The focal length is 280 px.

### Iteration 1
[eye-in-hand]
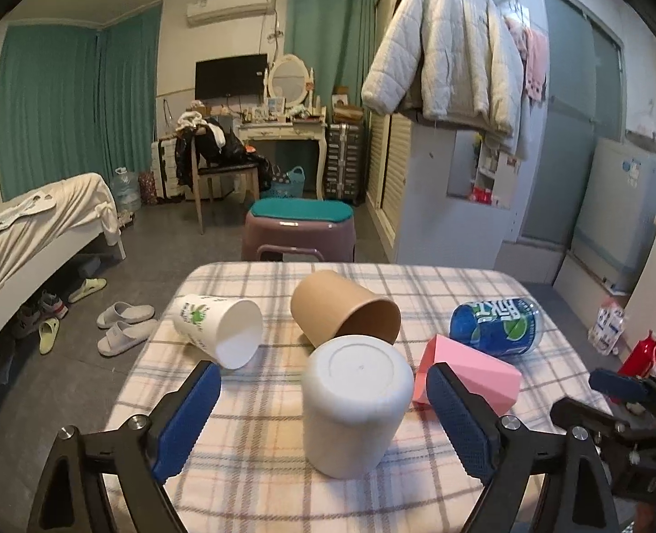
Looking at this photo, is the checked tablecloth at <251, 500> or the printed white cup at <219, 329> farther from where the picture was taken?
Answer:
printed white cup

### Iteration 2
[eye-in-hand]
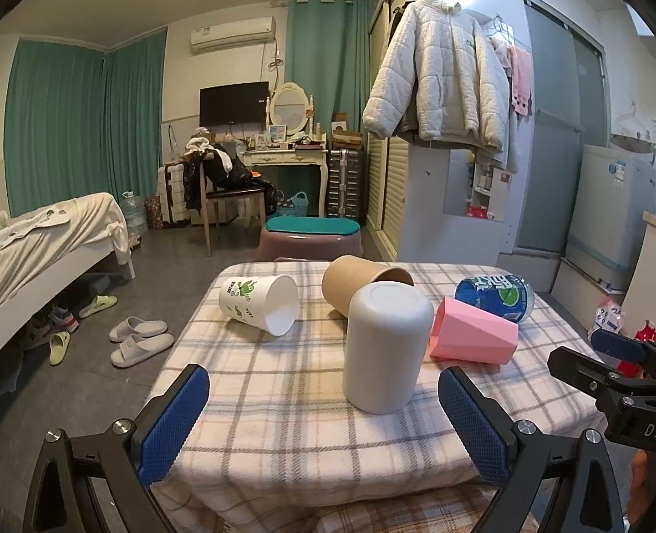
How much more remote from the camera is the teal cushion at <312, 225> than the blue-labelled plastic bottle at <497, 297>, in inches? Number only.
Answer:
23.9
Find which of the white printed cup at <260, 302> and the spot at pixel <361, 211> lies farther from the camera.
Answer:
spot at pixel <361, 211>
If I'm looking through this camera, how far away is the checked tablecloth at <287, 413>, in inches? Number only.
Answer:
8.6
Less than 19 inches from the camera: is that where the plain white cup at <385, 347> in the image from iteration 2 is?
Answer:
Yep.
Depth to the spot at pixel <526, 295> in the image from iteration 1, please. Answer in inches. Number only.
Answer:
16.0
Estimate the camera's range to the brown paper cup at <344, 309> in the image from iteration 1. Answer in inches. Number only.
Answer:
9.1
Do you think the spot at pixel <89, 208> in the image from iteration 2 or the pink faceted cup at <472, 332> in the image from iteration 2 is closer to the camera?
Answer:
pink faceted cup at <472, 332> in the image from iteration 2
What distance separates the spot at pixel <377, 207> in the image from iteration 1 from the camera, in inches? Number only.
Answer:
80.8
